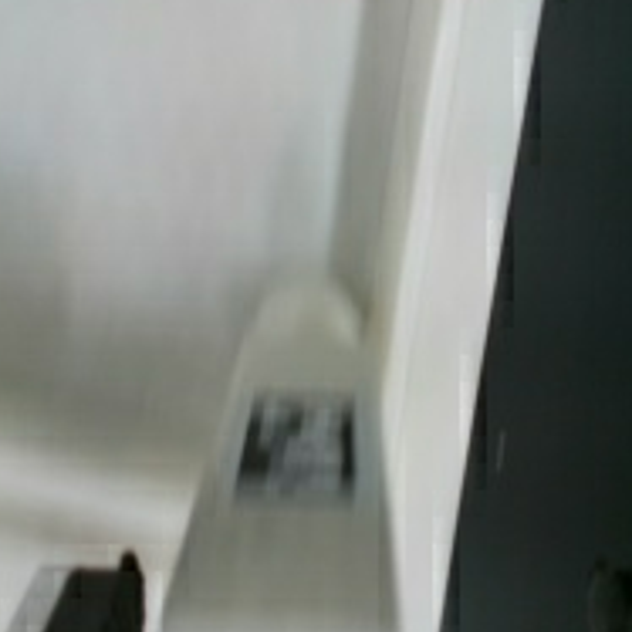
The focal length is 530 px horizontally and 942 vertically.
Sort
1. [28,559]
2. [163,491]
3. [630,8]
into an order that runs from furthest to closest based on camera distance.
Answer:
[630,8] → [163,491] → [28,559]

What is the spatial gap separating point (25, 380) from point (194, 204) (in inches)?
2.11

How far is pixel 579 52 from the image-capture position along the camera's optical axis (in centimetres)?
17.2

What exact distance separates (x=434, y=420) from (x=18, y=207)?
117 millimetres

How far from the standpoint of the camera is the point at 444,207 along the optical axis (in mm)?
140

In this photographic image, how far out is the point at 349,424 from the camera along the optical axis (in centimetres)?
10.6

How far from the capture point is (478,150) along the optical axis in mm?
140

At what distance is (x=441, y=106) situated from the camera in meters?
0.14

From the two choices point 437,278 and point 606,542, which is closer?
point 437,278

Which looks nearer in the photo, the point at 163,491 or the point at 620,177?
the point at 163,491

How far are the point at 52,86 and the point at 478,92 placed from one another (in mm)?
112

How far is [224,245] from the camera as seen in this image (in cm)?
15.6

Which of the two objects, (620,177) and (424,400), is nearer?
(424,400)

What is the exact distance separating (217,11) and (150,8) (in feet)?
0.06

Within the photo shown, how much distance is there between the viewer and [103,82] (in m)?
0.15

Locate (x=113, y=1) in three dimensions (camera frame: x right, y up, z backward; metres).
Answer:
(-0.054, 0.047, -0.145)

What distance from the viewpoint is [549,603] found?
0.19 metres

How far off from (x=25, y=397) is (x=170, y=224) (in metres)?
0.05

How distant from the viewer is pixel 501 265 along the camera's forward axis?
17.5 cm

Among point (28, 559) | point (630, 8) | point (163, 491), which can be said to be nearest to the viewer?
point (28, 559)

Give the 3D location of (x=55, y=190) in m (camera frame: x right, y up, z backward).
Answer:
(-0.070, 0.019, -0.147)

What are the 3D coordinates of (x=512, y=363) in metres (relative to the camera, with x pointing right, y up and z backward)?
(0.067, -0.009, -0.180)

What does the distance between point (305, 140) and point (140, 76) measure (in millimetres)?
47
